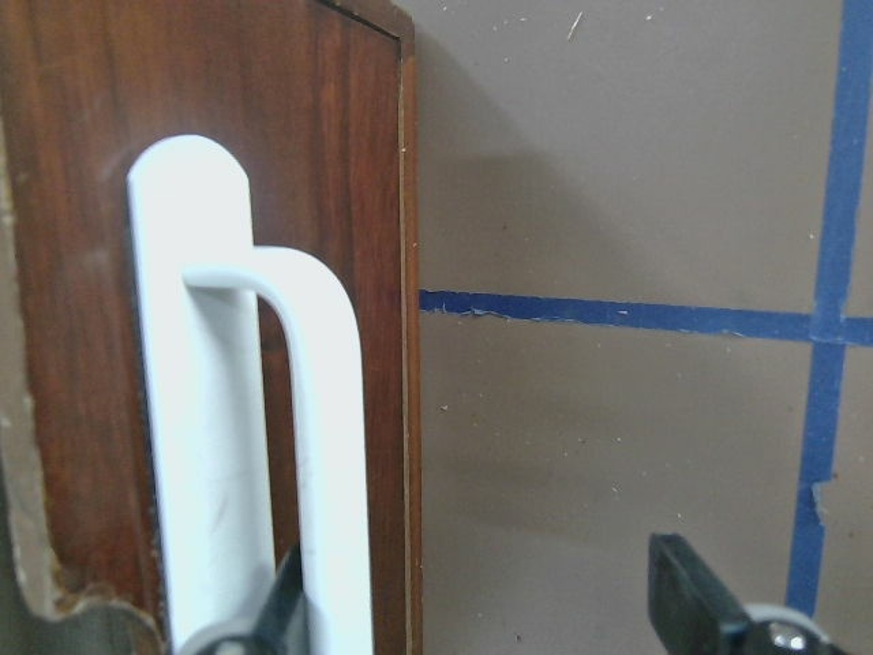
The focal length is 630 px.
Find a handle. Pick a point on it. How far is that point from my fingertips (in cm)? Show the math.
Where the fingertips would meet: pixel (486, 558), depth ≈ 16.0 cm
Handle: pixel (201, 272), depth ≈ 12.2 cm
Forward = object depth - fingertip depth = 12.2 - 16.0 = -3.8 cm
Right of the fingertips ≈ -5.8 cm
Down from the fingertips ≈ -6.9 cm
Total distance = √(forward² + right² + down²) = √((-3.8)² + (-5.8)² + (-6.9)²) = 9.8 cm
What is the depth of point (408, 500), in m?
0.290
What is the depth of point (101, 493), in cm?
11.9
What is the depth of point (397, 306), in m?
0.270
